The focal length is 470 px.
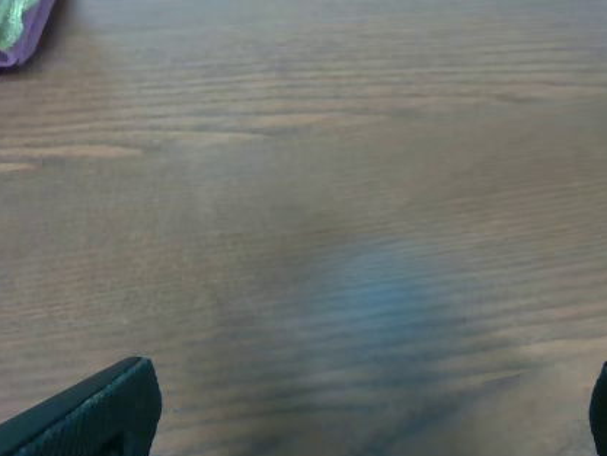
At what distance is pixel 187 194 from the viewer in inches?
11.22

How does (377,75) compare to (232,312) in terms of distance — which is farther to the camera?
(377,75)

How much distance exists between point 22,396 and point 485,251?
22.8 cm

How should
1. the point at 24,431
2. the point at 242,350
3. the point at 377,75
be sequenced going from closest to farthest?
the point at 24,431 < the point at 242,350 < the point at 377,75

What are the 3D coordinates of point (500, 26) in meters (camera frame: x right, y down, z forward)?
(0.168, -0.173, 0.381)

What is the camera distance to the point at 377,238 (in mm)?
258

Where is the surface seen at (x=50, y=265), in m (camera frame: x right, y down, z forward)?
(-0.127, 0.019, 0.261)

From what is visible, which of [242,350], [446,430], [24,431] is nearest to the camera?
[24,431]

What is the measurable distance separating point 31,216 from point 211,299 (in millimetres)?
118

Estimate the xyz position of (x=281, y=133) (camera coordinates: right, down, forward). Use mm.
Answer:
(-13, -62, 312)

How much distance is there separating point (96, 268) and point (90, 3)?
0.275 metres

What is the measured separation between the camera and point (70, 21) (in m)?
0.404

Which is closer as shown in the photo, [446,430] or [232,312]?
[446,430]

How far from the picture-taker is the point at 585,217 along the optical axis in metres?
0.257

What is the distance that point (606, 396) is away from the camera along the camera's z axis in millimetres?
84

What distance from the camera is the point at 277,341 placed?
0.745 ft

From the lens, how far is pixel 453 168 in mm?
286

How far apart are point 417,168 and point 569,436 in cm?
16.6

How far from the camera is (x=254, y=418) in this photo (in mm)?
207

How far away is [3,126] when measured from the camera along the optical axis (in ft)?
1.078

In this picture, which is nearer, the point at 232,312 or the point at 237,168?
the point at 232,312

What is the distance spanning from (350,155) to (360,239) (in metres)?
0.065

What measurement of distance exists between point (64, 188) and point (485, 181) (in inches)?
9.76
